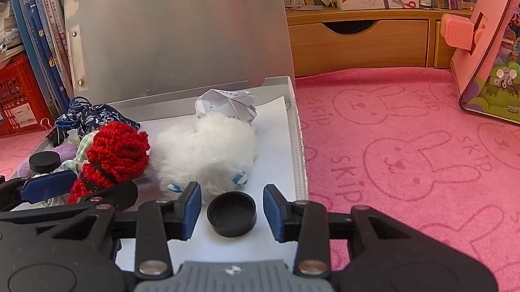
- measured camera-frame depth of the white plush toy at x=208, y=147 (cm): 19.2
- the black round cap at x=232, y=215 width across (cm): 3.3
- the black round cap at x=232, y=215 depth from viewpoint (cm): 17.5
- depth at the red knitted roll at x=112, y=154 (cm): 18.3
